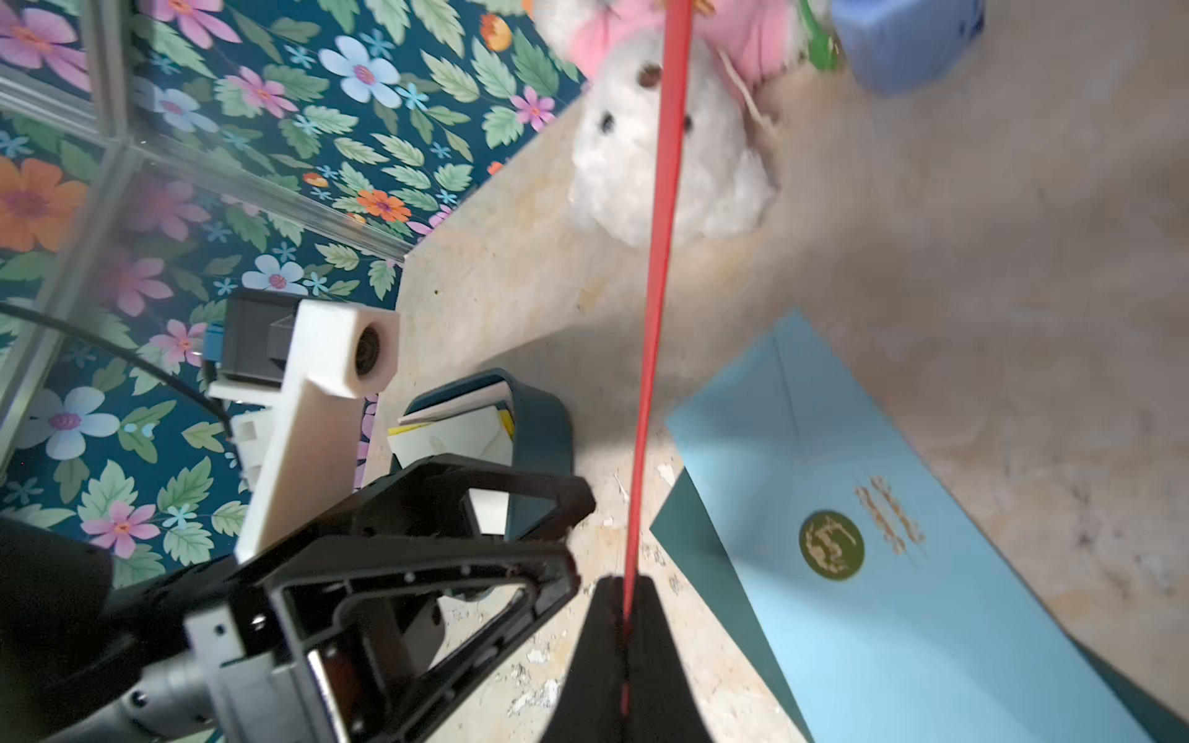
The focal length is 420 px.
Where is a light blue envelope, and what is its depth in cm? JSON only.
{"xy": [923, 651], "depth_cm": 17.3}
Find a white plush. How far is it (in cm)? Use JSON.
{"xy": [724, 194], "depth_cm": 26.7}
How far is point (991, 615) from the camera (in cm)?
16.1
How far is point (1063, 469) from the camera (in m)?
0.157
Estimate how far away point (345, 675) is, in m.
0.113
